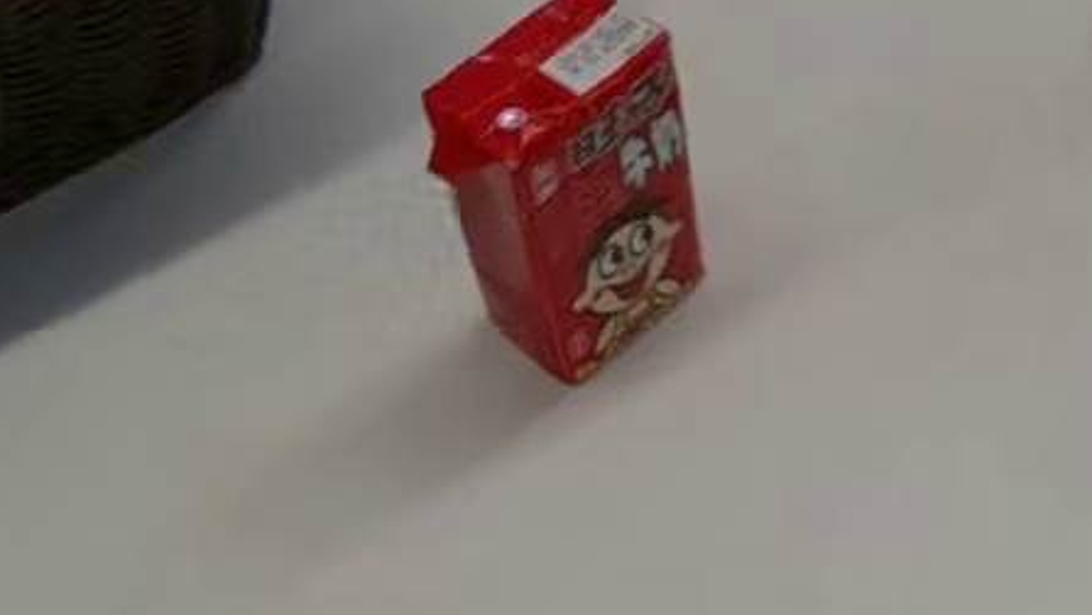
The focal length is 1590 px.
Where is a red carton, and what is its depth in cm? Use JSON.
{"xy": [571, 187], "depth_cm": 34.4}
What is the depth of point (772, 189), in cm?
41.7
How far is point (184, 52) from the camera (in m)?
0.45
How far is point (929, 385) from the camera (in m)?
0.37
